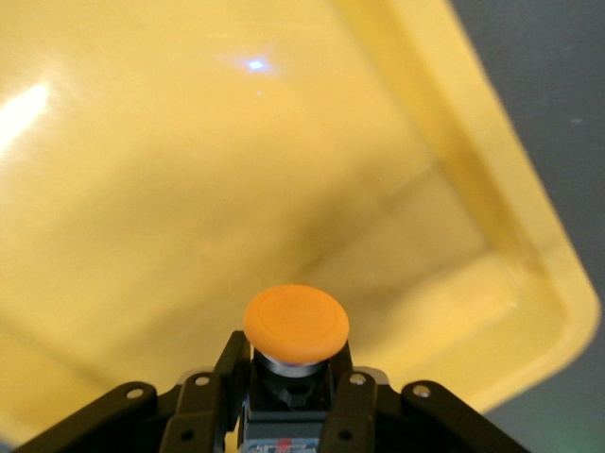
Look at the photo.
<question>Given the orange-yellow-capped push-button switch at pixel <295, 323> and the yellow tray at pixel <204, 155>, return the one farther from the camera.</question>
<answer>I'd go with the yellow tray.</answer>
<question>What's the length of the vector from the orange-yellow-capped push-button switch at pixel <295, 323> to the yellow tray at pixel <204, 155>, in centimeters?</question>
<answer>Roughly 8.1 cm in a straight line.</answer>
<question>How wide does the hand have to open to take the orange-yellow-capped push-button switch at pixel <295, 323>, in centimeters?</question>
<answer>About 3.8 cm, judging by the image.</answer>
